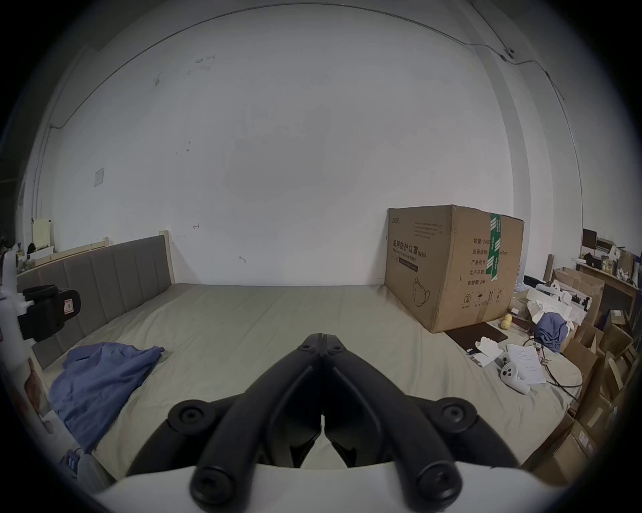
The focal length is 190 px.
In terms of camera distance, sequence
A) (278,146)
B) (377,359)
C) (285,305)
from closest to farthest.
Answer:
(377,359), (285,305), (278,146)

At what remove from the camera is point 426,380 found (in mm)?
400

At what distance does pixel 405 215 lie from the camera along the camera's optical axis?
0.916 metres

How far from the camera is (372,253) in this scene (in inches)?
46.74

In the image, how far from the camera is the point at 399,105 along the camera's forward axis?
3.156ft

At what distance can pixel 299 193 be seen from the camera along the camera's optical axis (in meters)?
1.087

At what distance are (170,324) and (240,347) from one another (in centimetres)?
37.6

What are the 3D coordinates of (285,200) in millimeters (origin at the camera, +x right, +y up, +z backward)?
(-213, 338, -1092)

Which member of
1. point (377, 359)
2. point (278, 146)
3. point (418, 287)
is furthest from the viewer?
point (278, 146)

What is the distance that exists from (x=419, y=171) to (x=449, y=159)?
30.2 centimetres

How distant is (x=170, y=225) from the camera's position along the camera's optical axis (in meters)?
1.065

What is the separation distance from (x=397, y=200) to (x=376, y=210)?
16.0 centimetres

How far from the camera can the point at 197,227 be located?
3.570 feet

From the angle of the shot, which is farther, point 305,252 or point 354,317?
point 305,252

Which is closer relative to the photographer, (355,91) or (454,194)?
(355,91)

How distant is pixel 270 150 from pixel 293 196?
0.333m

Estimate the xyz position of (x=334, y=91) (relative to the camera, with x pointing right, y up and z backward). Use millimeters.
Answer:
(90, 1084, -936)

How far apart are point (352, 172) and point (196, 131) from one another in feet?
3.665

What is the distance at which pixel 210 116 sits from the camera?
92.4 cm

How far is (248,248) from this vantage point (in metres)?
1.138

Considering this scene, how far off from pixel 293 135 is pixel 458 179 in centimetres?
120.3

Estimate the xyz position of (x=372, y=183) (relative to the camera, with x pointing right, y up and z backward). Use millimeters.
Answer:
(322, 455, -1092)

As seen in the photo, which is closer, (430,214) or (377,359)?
(377,359)
